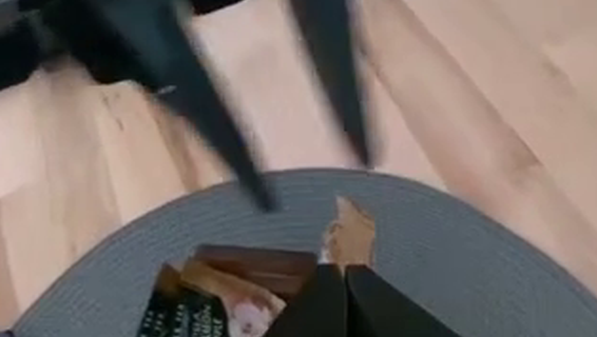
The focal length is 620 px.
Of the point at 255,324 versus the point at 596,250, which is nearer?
the point at 255,324

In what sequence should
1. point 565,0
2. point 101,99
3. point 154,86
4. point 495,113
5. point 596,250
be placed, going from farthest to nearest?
point 101,99 > point 565,0 > point 495,113 > point 596,250 > point 154,86

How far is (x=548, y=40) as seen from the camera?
0.381m

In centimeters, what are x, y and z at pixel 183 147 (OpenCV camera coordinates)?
(-7.6, -1.3, 40.2)

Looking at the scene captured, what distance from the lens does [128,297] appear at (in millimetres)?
347

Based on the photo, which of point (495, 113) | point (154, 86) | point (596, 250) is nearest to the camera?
point (154, 86)

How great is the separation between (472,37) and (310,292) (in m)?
0.340

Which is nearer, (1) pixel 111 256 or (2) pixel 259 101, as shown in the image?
(1) pixel 111 256

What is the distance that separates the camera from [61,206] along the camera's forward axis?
39.8cm

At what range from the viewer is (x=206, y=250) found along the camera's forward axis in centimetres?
27.6

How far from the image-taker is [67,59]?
47.2cm

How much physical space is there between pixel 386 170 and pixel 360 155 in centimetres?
21.7

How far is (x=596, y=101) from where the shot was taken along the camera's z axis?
0.350 metres

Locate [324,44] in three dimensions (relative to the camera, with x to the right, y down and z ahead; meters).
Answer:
(0.006, -0.029, 0.145)

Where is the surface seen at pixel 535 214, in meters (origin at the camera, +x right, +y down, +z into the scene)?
(0.123, 0.024, 0.321)

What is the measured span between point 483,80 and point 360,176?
0.320 feet

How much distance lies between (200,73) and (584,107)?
0.276 meters

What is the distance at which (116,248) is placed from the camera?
36.7cm

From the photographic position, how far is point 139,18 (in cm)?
14.5

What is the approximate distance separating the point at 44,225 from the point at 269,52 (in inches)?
7.45

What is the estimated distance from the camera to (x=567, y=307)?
0.290 metres

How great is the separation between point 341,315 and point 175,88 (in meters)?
0.078

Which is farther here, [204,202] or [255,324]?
[204,202]
